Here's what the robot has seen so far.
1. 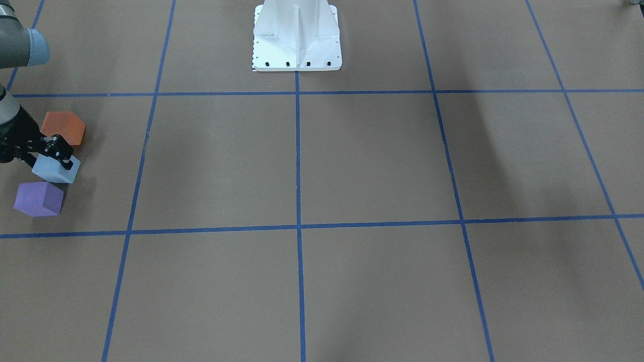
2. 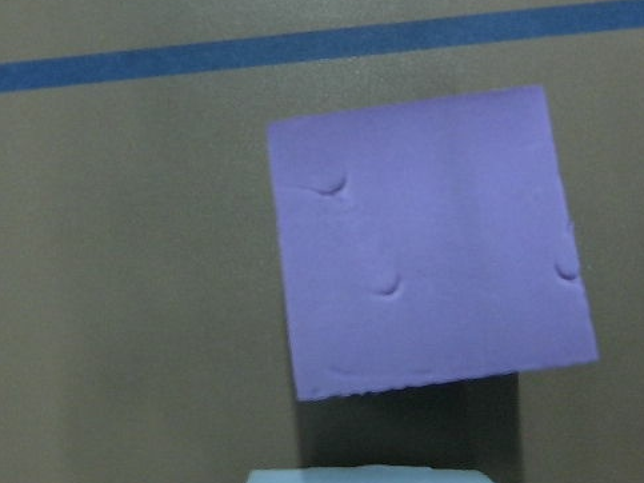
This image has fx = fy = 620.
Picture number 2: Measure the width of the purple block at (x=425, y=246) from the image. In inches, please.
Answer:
2.4
